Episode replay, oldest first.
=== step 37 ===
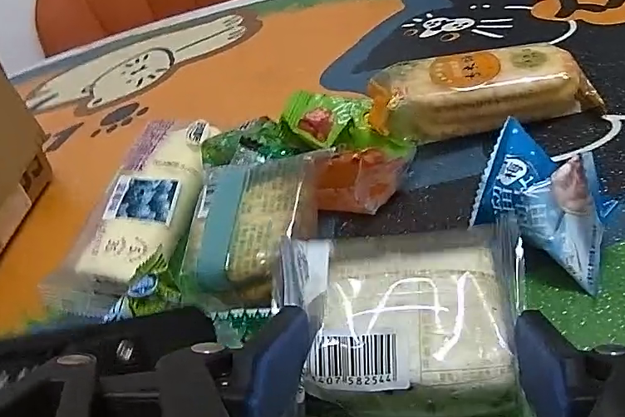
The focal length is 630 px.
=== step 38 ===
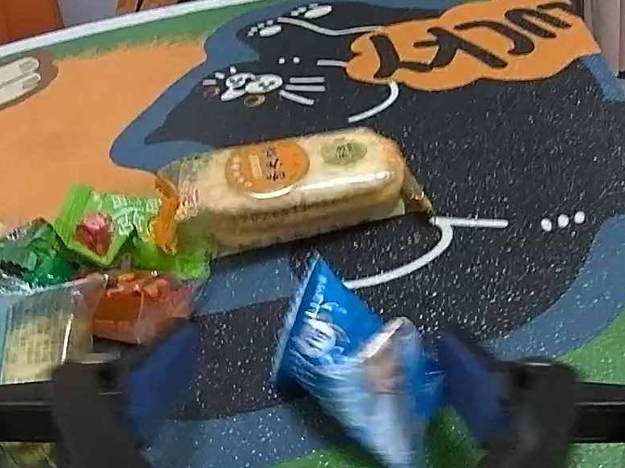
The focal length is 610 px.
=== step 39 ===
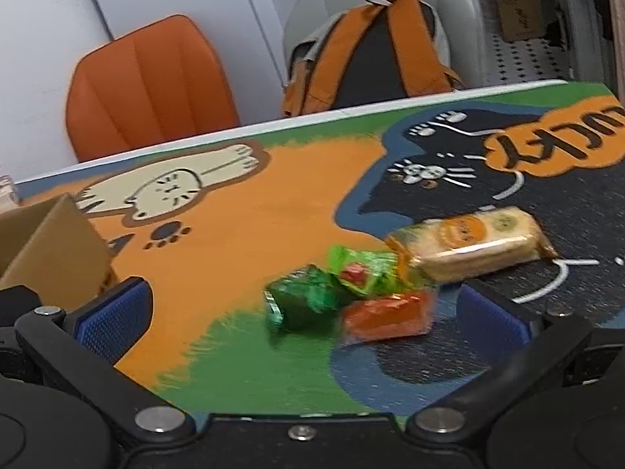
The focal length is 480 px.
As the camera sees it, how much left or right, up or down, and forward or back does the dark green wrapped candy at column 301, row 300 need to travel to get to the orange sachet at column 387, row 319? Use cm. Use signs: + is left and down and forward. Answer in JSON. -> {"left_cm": -4.8, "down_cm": 0.5, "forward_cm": -2.5}
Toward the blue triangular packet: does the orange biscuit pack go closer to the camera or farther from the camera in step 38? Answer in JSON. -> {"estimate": "closer"}
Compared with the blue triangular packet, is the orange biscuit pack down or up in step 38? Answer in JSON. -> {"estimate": "up"}
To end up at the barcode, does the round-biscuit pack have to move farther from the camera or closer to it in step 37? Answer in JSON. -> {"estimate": "closer"}
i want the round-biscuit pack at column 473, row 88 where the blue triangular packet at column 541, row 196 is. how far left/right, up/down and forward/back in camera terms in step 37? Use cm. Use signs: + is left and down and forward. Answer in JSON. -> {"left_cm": -1.3, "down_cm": 4.3, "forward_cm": -7.5}
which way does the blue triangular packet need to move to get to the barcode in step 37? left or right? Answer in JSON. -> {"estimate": "left"}
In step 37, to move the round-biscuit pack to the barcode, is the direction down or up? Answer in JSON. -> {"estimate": "down"}
